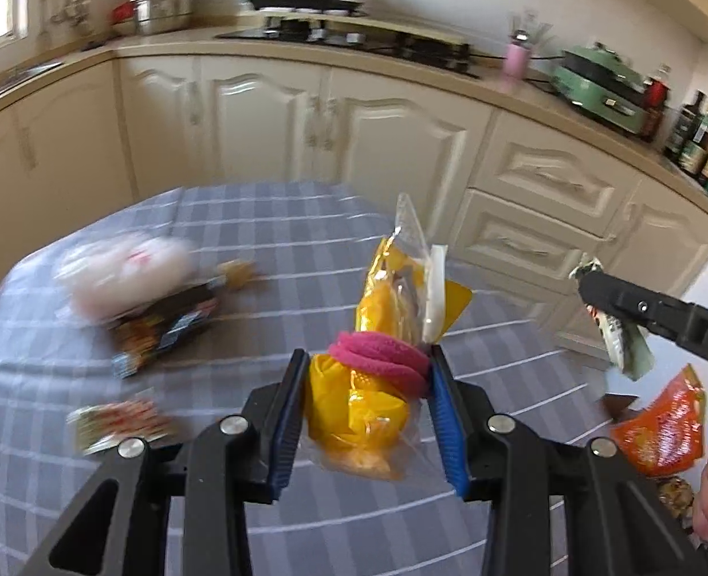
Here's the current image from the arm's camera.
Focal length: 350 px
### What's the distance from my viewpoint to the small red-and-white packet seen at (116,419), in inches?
6.9 in.

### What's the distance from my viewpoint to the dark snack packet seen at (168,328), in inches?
9.0 in.

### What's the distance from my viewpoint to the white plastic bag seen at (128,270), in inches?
8.6 in.

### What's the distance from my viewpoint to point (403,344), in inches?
4.2 in.

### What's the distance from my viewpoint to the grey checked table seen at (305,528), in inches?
6.4 in.

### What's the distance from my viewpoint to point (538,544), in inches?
1.6 in.

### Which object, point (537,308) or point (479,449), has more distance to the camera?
Point (537,308).

